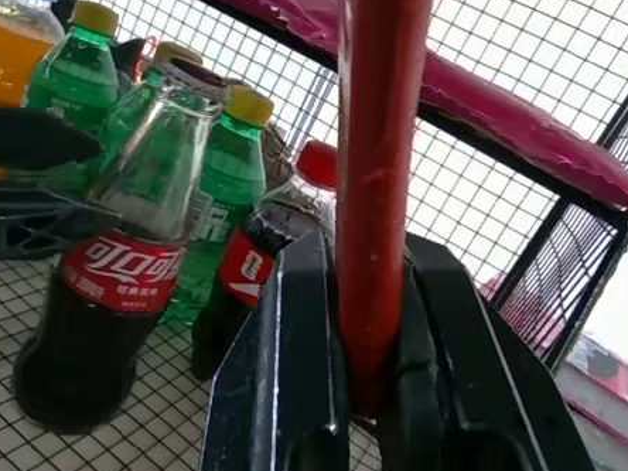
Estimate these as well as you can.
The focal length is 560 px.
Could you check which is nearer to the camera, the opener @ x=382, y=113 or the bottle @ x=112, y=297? Going with the opener.
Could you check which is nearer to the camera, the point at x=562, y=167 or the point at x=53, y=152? Going with the point at x=562, y=167.
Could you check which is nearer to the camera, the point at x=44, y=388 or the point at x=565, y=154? Going with the point at x=565, y=154.
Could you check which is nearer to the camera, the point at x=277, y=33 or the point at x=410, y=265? Going with the point at x=410, y=265.
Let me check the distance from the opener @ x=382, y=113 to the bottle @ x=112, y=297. About 20.9 cm, straight-line.
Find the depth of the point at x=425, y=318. It's roughly 7.1 cm from the lens.
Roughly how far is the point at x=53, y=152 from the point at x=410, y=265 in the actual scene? It comes to 23.2 cm.
